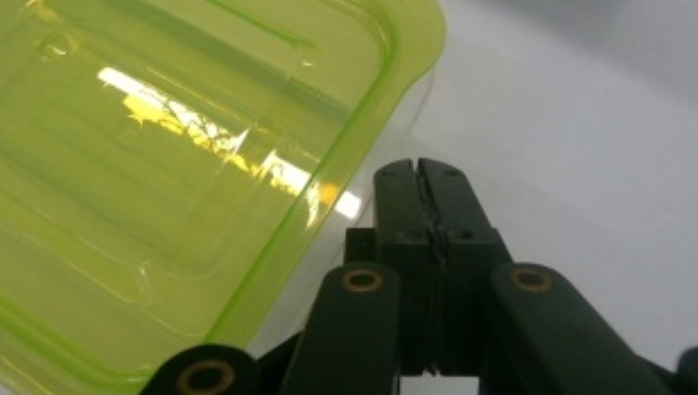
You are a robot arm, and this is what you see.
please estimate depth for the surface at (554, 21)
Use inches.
6.9 inches
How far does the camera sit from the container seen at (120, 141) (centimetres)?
16.0 centimetres
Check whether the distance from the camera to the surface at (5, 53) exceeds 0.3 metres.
no
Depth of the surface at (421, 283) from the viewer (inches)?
3.2 inches
